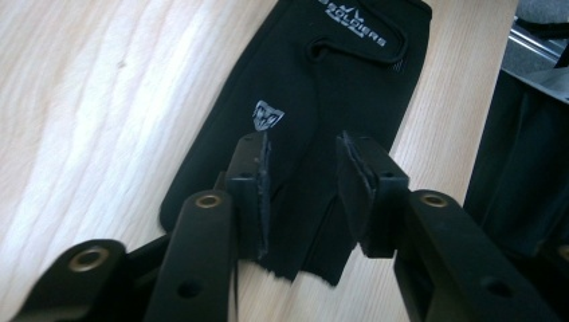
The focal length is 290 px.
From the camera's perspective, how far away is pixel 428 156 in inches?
7.57

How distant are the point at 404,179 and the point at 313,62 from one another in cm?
11.3

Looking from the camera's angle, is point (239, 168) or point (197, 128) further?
point (197, 128)

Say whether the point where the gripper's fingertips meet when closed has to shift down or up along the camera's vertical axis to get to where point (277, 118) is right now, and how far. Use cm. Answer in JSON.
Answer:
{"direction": "up", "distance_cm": 2.6}

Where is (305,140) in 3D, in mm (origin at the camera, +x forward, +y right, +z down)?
(168, 12, -12)

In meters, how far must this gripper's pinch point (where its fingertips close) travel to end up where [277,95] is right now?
0.068

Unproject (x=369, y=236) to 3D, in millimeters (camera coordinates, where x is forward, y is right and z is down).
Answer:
(83, 24, 22)

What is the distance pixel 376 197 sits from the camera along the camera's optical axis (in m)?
0.078

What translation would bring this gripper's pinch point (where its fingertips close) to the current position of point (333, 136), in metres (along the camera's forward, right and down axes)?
(0.062, 0.019, -0.017)

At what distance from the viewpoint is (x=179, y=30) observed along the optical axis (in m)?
0.185

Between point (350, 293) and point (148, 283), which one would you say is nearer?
point (148, 283)

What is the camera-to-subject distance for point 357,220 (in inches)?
3.55

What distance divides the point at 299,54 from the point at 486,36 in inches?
6.04

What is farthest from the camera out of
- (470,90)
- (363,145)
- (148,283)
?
(470,90)

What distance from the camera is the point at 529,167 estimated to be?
0.223m

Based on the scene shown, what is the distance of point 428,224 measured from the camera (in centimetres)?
6.5

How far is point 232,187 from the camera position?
77 millimetres

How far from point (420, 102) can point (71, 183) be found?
0.724 feet

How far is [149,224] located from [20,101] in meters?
0.102

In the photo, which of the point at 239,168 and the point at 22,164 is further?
the point at 22,164

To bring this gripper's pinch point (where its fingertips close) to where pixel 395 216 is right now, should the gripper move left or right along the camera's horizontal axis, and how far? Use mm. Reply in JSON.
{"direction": "right", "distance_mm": 21}

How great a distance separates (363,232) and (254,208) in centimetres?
3.3

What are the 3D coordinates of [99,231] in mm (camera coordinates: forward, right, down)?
(157, -101, 38)

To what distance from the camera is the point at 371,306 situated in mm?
170

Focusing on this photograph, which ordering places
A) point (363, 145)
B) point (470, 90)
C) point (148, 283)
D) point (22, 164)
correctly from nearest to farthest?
1. point (148, 283)
2. point (363, 145)
3. point (22, 164)
4. point (470, 90)

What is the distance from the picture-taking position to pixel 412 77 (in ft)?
0.613
